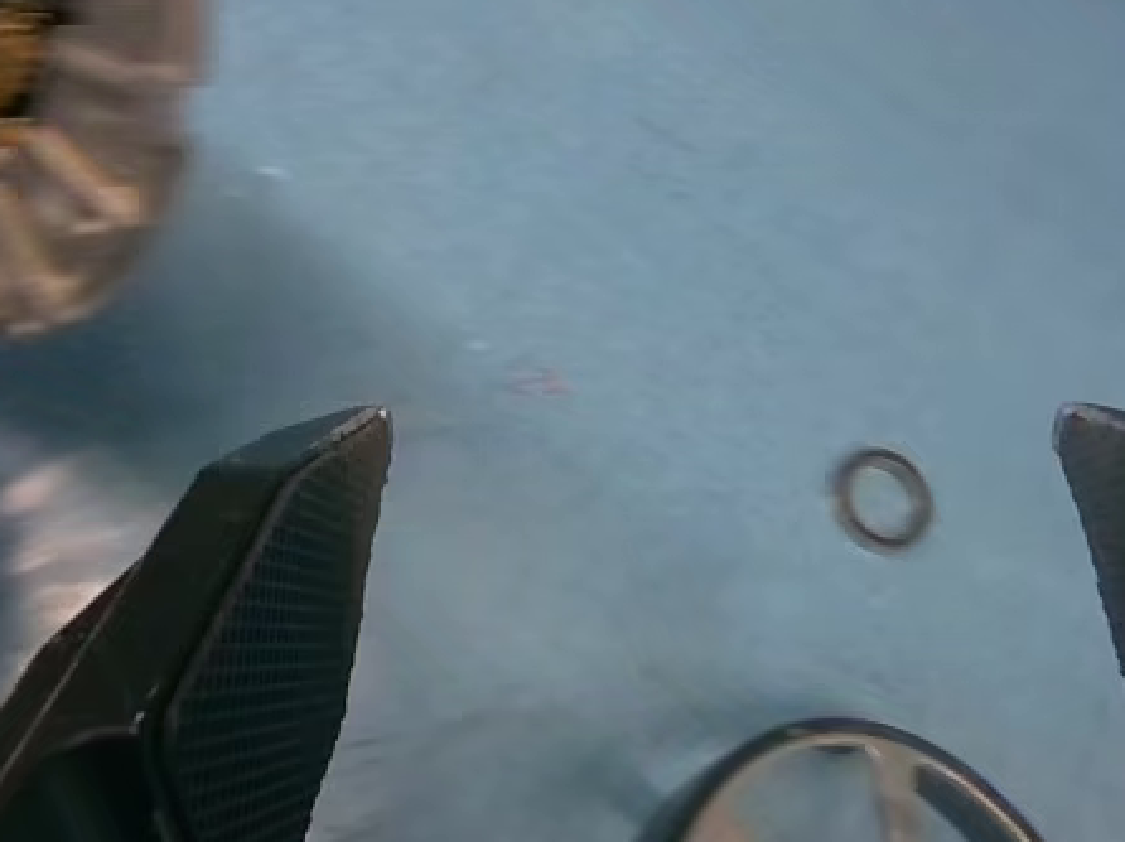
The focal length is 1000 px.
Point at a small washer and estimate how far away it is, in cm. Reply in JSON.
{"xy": [881, 495], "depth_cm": 23.0}
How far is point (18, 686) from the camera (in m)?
0.063
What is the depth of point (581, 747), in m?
0.185
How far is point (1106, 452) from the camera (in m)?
0.097
